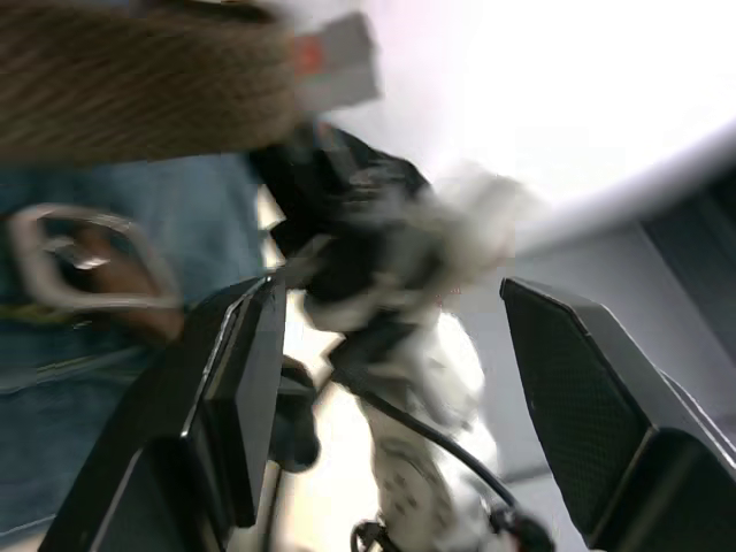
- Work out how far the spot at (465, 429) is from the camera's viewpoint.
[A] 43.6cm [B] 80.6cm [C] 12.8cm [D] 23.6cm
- D
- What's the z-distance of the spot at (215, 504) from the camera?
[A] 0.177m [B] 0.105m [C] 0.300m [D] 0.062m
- D
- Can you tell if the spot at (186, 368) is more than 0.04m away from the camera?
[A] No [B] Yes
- B
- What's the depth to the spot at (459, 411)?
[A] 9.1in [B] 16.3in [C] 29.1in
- A
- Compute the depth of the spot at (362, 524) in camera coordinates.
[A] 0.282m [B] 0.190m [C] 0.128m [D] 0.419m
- A
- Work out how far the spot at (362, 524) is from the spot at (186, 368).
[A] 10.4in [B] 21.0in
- A
